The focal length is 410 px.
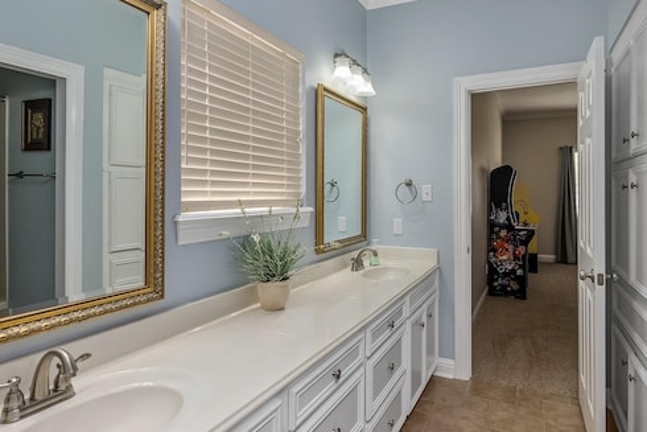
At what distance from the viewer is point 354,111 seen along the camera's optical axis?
2.77m

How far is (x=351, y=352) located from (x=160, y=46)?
4.12 ft

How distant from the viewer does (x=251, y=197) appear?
6.22 feet

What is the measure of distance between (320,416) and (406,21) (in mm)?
2590

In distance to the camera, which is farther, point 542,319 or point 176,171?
point 542,319

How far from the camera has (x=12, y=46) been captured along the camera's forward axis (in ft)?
3.39

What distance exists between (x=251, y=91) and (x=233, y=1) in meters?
0.37

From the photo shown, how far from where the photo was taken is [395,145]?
291 centimetres

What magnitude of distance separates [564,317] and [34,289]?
4394 mm

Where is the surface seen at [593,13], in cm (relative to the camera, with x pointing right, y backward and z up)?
(162, -231, 121)

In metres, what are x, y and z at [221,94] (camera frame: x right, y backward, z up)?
(-0.42, -1.71, 0.50)

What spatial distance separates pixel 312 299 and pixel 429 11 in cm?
214

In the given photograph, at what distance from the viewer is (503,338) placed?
3.53 m

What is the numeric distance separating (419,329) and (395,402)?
0.47 m

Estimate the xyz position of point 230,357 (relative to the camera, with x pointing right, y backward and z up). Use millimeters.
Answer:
(-273, -1266, -418)

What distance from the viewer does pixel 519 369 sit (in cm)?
291

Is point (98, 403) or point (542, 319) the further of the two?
point (542, 319)

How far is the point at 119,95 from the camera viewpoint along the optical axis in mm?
1272

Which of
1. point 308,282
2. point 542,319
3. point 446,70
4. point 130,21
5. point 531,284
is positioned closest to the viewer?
point 130,21

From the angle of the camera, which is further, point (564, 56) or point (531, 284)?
point (531, 284)

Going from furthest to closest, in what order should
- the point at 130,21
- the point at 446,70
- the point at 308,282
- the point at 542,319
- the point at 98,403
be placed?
the point at 542,319
the point at 446,70
the point at 308,282
the point at 130,21
the point at 98,403

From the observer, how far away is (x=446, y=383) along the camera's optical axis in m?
2.74

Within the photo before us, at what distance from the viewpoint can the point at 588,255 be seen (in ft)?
6.72
